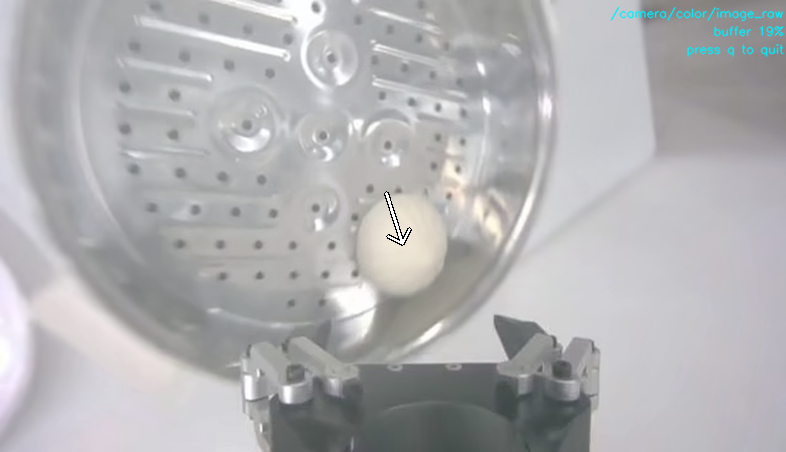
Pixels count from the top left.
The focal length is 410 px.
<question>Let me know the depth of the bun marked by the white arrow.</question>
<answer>Approximately 28.5cm</answer>
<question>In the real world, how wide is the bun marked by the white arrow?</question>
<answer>Approximately 6.8cm</answer>
